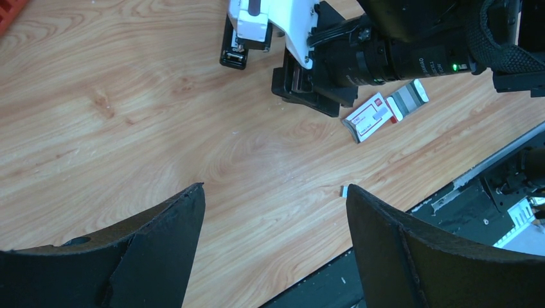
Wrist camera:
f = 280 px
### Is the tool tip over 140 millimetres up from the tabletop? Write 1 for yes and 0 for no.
1.

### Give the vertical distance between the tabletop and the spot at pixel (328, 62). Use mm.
Roughly 129 millimetres.

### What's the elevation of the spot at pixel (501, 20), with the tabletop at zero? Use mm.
Roughly 236 millimetres.

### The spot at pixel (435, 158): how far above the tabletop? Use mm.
Roughly 0 millimetres.

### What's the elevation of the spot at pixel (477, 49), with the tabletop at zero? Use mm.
Roughly 220 millimetres.

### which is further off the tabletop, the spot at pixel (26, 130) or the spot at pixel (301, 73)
The spot at pixel (301, 73).

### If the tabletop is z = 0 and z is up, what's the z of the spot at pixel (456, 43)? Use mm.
Roughly 211 millimetres.

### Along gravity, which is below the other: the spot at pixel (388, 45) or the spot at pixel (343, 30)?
The spot at pixel (343, 30).

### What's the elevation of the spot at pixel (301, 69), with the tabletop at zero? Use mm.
Roughly 127 millimetres.

